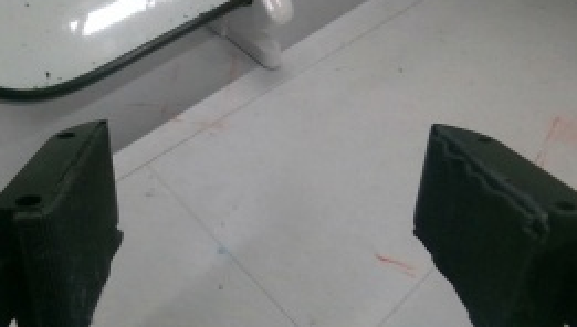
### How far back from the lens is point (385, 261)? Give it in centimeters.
Around 16.1 cm.

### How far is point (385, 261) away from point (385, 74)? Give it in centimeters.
Around 9.2 cm.

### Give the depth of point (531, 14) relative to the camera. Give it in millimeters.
Around 268 mm.

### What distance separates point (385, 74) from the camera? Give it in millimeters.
Around 218 mm.

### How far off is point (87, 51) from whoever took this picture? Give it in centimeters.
Around 14.6 cm.

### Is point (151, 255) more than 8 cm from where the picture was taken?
Yes.

